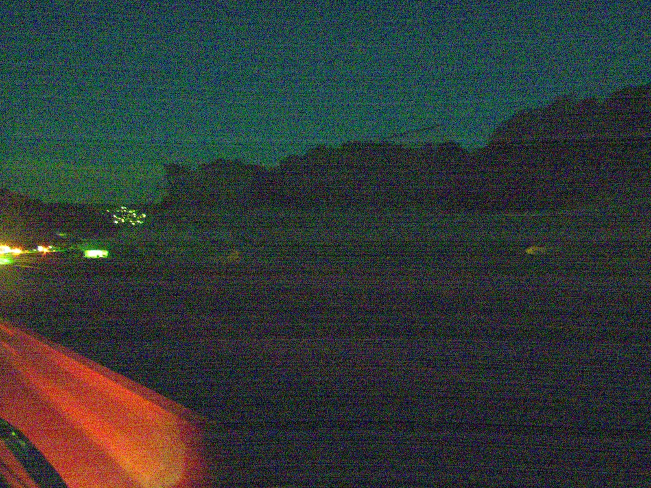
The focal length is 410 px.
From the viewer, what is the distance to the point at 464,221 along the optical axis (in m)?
72.6

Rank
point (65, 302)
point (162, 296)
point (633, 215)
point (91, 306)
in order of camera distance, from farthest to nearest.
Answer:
point (633, 215) → point (162, 296) → point (65, 302) → point (91, 306)

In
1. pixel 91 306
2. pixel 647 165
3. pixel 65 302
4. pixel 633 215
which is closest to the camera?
pixel 91 306

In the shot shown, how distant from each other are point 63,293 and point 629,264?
58502mm

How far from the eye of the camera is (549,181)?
72.6 meters

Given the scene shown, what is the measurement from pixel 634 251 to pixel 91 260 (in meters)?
59.6

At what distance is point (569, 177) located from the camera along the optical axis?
7383 cm

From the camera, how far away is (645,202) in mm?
59554

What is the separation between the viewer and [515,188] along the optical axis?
75159 mm

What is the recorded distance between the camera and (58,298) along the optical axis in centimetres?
1298

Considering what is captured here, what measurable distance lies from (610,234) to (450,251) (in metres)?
22.9

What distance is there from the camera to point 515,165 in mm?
75506

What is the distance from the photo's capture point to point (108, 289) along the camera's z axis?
15.8 meters

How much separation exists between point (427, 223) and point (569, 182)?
88.1 ft

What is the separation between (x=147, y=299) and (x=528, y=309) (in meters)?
10.3

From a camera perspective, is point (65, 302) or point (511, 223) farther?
point (511, 223)

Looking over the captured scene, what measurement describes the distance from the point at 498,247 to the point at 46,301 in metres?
61.1

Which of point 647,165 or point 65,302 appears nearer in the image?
point 65,302

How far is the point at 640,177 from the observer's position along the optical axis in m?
70.1

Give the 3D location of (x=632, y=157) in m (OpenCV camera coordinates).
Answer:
(56.10, -15.29, 71.57)

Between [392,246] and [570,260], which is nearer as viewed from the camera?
[570,260]

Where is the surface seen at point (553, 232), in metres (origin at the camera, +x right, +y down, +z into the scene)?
(35.96, -1.82, 62.44)

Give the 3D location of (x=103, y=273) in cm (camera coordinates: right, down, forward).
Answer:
(-1357, 178, 2552)
